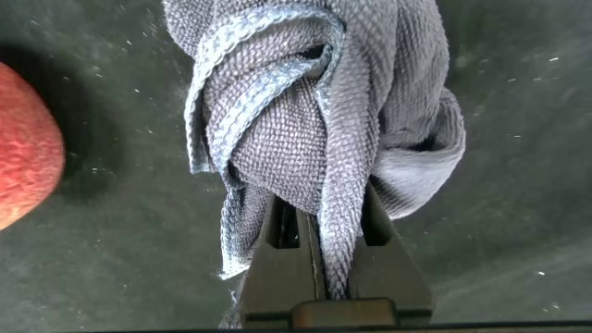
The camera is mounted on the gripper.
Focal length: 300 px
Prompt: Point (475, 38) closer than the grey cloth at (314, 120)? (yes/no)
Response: no

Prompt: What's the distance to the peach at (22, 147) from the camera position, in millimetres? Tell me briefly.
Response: From the lens, the peach at (22, 147) is about 97 millimetres away.

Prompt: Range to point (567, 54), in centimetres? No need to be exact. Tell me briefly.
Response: In camera coordinates, point (567, 54) has a depth of 12 centimetres.

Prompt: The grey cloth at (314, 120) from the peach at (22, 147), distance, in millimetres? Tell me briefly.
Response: The grey cloth at (314, 120) and the peach at (22, 147) sit about 95 millimetres from each other.

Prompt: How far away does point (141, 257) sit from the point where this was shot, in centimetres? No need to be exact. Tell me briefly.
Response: Point (141, 257) sits 16 centimetres from the camera.

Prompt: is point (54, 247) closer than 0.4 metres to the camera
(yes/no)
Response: yes

